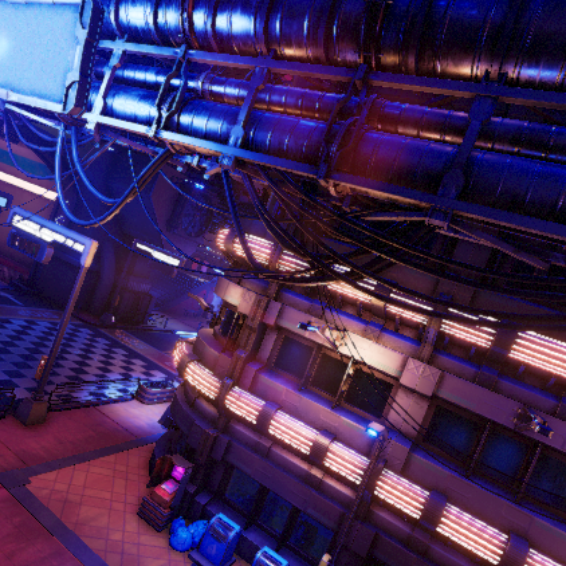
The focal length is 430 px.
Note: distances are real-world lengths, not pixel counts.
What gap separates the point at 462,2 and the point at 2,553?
1526 cm

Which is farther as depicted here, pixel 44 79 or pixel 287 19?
pixel 44 79

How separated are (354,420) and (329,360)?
2.01 metres

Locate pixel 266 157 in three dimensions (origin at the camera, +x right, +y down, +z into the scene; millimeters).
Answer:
(-402, -2818, 9738)

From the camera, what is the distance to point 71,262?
33525 millimetres

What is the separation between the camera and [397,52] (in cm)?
877

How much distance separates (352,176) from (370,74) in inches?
85.3

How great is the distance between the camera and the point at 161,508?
12679mm

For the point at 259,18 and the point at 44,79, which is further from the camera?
the point at 44,79

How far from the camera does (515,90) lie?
785 cm

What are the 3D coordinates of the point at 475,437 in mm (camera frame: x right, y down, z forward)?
(5120, 4158, 11606)

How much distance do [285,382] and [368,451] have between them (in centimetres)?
316

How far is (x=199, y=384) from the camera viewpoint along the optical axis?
1391 cm

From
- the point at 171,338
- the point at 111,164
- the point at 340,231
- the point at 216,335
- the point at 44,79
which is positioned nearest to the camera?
the point at 340,231

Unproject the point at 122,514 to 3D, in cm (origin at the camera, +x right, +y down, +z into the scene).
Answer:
(-491, 707, 1275)

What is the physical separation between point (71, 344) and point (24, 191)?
64.9 ft

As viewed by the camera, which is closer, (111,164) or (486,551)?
(486,551)

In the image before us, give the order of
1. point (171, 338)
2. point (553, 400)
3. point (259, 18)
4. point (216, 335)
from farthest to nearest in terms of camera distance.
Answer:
point (171, 338) > point (216, 335) > point (553, 400) > point (259, 18)

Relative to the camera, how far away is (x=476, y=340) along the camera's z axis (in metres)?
10.9

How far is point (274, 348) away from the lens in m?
14.1

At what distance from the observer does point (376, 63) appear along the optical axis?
358 inches

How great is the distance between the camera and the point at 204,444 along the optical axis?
13621 millimetres

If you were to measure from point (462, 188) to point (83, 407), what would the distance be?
17474mm
